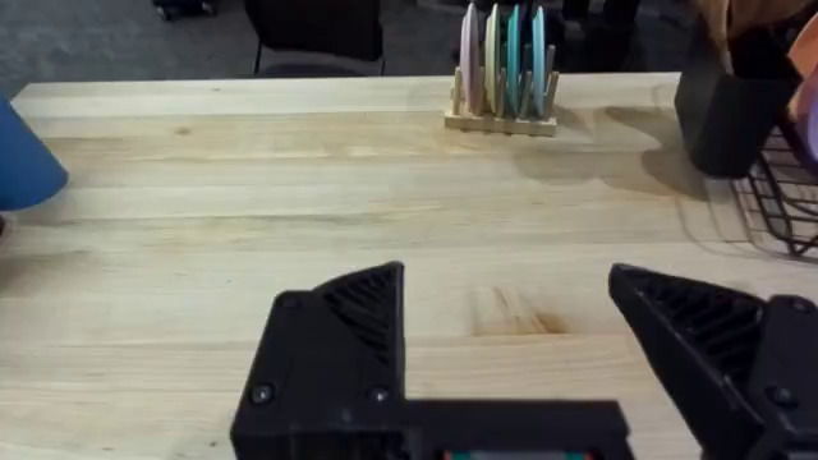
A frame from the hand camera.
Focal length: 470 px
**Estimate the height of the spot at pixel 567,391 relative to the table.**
It's 0.0 cm up.

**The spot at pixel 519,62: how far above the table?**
Its height is 8.7 cm.

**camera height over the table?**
It's 31.2 cm up.

